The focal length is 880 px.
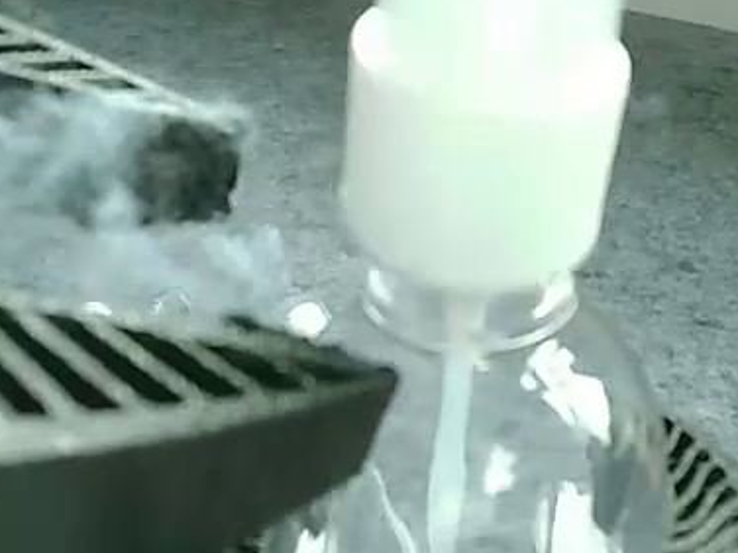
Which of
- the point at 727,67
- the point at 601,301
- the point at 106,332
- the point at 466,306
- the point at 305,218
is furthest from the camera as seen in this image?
the point at 727,67

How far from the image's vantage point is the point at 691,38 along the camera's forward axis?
0.41m

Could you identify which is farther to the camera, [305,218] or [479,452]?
[305,218]

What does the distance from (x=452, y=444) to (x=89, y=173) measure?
0.04m

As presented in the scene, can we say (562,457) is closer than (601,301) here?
Yes

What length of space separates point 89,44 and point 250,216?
0.17 metres

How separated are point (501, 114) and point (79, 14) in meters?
0.44

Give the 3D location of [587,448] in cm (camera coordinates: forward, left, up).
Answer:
(9.5, -2.4, -1.9)

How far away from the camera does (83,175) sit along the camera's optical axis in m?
0.08

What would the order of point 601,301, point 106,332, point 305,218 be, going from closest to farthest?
point 106,332 → point 601,301 → point 305,218

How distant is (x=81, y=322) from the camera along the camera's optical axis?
65 mm

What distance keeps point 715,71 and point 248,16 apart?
23.3 centimetres

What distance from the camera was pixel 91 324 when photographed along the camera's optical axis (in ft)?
0.21

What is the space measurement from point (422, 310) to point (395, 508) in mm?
21

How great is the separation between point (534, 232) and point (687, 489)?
0.04 m

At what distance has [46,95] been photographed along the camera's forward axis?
0.08 meters

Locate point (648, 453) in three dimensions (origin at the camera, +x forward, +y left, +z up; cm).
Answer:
(10.1, -3.2, -2.1)

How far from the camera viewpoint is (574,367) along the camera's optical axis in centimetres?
9.6

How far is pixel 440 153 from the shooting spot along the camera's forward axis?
79mm

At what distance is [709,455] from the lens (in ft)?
0.36

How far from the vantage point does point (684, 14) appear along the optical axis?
0.43 m

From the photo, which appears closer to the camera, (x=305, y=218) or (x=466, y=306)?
(x=466, y=306)

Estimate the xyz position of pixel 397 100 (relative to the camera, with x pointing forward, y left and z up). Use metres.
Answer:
(0.079, -0.003, 0.016)
